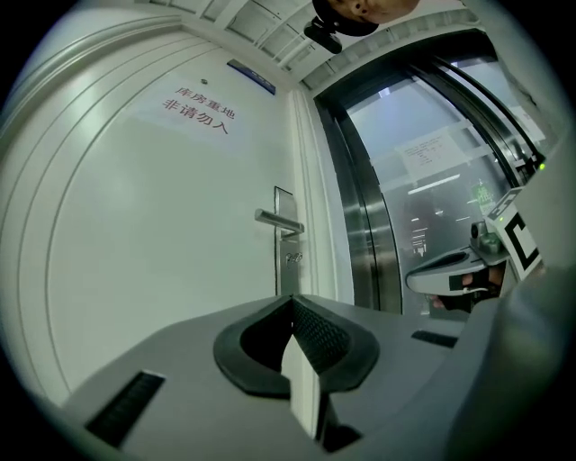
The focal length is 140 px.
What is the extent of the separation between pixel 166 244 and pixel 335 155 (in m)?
0.855

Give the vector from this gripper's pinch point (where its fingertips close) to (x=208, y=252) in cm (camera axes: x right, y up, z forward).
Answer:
(-14.7, 1.2, 10.7)

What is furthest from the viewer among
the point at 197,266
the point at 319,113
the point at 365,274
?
the point at 319,113

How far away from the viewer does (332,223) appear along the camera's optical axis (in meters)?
0.441

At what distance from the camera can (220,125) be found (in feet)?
0.938

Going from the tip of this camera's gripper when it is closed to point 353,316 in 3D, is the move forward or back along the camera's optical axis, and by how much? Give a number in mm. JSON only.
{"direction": "back", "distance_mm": 46}

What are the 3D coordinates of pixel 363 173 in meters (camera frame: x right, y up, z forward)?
(0.427, 0.314, 0.678)

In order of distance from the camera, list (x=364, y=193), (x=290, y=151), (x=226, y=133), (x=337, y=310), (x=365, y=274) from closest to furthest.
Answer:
(x=337, y=310)
(x=226, y=133)
(x=290, y=151)
(x=365, y=274)
(x=364, y=193)

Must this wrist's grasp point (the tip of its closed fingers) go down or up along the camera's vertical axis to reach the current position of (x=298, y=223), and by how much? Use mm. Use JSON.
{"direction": "up", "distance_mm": 65}

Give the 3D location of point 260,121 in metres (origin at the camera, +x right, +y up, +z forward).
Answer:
(-0.096, 0.382, 0.402)

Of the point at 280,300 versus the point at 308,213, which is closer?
the point at 280,300

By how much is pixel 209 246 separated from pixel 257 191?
176 mm

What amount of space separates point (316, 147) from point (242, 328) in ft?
2.093

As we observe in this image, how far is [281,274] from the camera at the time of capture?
1.003ft

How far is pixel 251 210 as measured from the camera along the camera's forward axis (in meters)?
0.302

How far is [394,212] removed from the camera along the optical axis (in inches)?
21.34

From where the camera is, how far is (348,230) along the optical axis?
583 mm

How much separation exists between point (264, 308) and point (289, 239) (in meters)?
0.264

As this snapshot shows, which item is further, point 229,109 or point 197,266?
point 229,109

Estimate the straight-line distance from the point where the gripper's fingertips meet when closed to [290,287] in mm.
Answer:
221

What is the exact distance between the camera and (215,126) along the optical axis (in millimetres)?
274

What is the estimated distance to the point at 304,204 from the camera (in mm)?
400

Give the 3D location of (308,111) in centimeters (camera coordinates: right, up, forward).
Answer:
(11.8, 67.4, 62.9)

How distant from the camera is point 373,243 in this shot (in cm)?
58.1

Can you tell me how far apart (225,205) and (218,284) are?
152mm

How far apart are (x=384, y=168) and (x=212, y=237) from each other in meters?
0.824

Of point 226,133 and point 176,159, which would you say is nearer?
point 176,159
